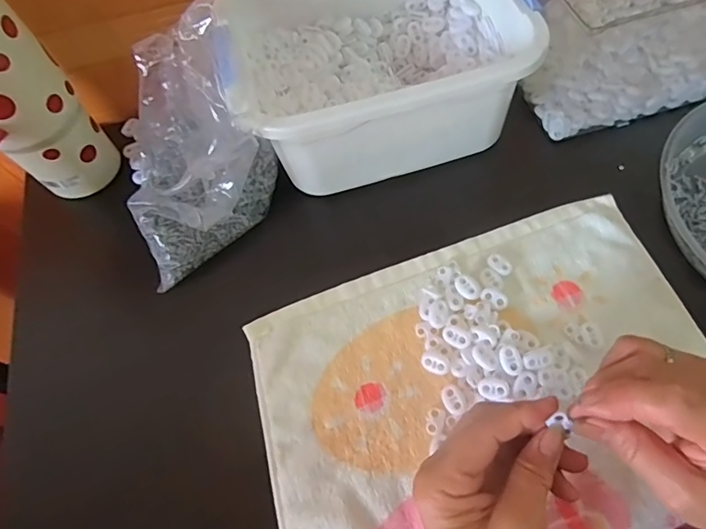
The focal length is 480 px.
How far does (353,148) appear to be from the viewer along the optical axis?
390 mm

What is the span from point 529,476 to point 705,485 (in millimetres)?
82

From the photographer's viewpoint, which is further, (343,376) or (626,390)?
(343,376)

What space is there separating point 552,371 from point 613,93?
0.927 ft

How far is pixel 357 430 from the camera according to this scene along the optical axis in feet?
1.17

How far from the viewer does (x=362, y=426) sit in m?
0.36

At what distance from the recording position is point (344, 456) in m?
0.35

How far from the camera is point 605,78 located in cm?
44.7

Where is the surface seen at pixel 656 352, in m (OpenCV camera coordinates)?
(0.161, 0.047, 0.242)

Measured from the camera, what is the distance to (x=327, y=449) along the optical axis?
35.2 cm

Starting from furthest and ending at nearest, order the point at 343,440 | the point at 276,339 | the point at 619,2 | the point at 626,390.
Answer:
the point at 619,2
the point at 276,339
the point at 343,440
the point at 626,390

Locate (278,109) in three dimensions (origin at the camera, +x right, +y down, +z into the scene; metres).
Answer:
(-0.059, -0.125, 0.387)

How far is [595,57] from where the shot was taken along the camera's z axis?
46.3 centimetres

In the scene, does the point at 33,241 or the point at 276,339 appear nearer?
the point at 276,339

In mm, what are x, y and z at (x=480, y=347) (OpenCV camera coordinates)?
(96, 61, 354)

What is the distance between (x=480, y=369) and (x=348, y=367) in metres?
0.10

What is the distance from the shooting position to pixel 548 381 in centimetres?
33.9

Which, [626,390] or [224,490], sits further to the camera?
[224,490]

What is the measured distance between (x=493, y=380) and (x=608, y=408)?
0.419 ft

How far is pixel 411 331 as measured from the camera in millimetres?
382

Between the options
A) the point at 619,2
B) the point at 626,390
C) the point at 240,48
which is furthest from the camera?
the point at 619,2

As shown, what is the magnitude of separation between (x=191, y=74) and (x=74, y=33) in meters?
0.16

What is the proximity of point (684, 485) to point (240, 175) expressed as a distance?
0.34 meters
